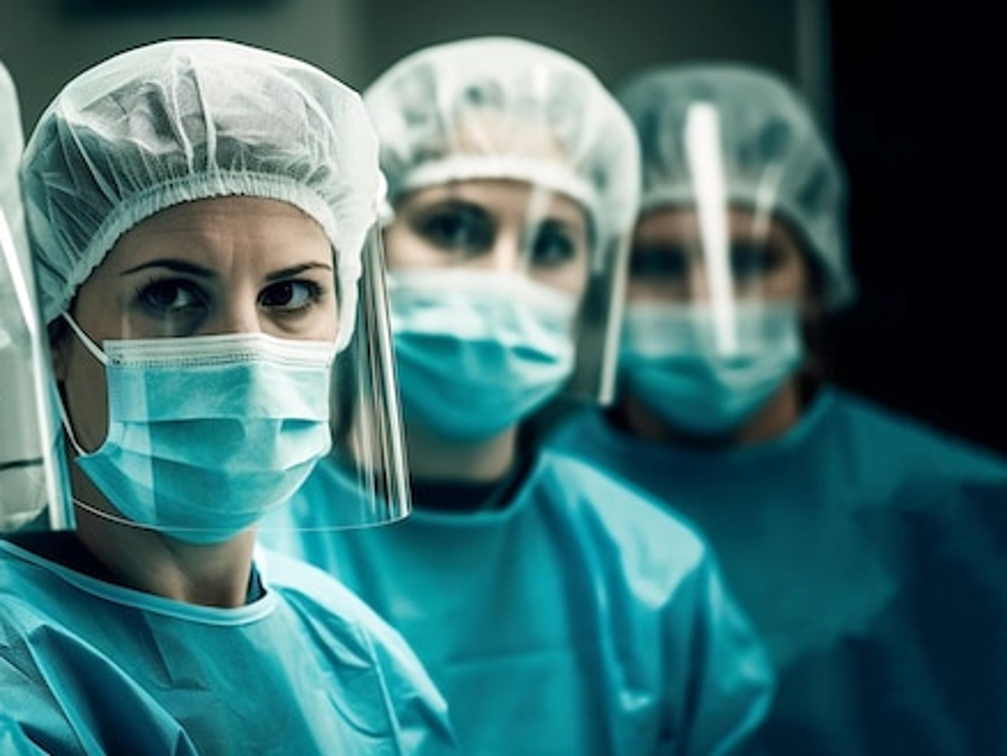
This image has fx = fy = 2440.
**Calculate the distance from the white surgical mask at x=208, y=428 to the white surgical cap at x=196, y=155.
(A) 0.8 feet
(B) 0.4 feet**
B

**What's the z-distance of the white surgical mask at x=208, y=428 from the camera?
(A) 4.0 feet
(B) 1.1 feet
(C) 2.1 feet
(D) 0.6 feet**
A

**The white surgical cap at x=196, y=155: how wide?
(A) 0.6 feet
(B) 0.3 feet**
A

